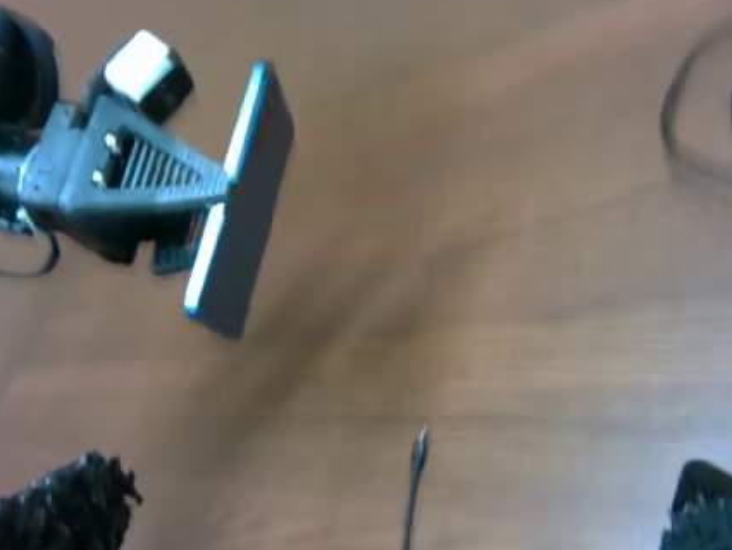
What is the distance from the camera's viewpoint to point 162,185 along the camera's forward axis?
298 mm

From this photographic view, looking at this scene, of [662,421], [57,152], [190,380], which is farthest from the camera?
[190,380]

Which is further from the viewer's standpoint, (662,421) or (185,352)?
(185,352)

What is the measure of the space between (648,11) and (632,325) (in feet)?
1.102

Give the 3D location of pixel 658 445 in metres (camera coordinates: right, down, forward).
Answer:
(0.185, 0.108, 0.338)

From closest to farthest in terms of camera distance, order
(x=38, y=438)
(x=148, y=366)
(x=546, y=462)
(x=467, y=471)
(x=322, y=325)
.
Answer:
(x=546, y=462) < (x=467, y=471) < (x=322, y=325) < (x=148, y=366) < (x=38, y=438)

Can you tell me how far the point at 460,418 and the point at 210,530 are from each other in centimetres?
27.0

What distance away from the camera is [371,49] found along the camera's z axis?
70.9cm

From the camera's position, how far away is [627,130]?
0.471 metres

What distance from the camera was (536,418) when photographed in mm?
394

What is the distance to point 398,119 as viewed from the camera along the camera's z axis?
0.679 meters

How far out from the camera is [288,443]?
1.716 feet

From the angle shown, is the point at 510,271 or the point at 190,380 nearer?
the point at 510,271

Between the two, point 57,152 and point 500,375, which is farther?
point 500,375

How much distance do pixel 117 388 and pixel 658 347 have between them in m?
0.653

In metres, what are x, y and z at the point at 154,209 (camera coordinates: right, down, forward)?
(-0.108, -0.033, 0.294)

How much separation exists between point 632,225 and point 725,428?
0.550 ft

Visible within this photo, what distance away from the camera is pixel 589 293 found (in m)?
0.417

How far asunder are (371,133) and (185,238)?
15.25 inches

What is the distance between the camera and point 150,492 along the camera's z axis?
0.604 meters

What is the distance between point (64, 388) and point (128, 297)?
156mm

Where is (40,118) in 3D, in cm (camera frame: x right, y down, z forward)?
(-20.2, -9.7, 36.2)

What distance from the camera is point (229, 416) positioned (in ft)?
1.932
